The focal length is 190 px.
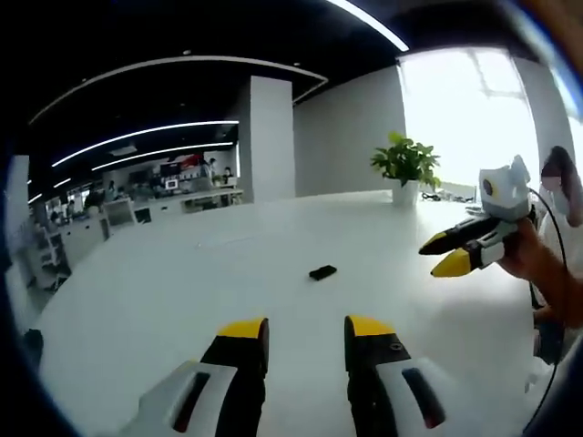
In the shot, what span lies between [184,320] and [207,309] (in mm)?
33

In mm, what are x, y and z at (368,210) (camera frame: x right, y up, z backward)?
(259, 67, -701)

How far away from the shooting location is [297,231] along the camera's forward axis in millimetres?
482

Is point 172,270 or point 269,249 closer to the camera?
point 172,270

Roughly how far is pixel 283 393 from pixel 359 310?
4.84 inches

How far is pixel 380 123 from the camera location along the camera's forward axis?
7.161 feet

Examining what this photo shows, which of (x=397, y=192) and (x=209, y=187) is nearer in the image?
(x=397, y=192)

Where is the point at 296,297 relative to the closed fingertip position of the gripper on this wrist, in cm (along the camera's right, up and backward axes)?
(-0.2, -3.3, -10.1)

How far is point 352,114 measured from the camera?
2482 millimetres

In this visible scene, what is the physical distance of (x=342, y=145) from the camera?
2793mm

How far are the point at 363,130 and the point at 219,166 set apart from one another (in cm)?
371.0

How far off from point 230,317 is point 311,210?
0.574 meters

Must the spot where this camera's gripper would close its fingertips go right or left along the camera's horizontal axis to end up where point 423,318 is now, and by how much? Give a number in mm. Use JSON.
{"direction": "right", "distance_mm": 137}

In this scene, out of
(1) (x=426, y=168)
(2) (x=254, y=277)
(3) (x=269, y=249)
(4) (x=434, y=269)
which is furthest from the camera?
(1) (x=426, y=168)

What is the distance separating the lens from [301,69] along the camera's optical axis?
2.208 metres

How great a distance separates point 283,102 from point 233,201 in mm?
1813

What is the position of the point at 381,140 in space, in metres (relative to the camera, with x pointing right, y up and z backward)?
(1.089, 1.182, -2.248)

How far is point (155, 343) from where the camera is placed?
129 mm

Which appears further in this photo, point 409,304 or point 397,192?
point 397,192

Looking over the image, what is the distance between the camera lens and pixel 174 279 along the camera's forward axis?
257 millimetres

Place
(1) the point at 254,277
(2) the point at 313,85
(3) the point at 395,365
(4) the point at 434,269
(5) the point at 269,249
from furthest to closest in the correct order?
(2) the point at 313,85, (5) the point at 269,249, (1) the point at 254,277, (4) the point at 434,269, (3) the point at 395,365

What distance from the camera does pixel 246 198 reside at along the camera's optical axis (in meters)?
2.981

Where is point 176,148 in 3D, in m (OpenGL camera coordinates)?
(-3.204, 2.062, -3.944)

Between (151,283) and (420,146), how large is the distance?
1.076 meters

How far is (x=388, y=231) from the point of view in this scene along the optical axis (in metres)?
0.451

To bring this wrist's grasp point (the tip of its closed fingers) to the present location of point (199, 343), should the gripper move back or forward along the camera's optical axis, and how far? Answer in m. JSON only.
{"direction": "forward", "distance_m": 0.020}

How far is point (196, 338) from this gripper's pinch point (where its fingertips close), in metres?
0.120
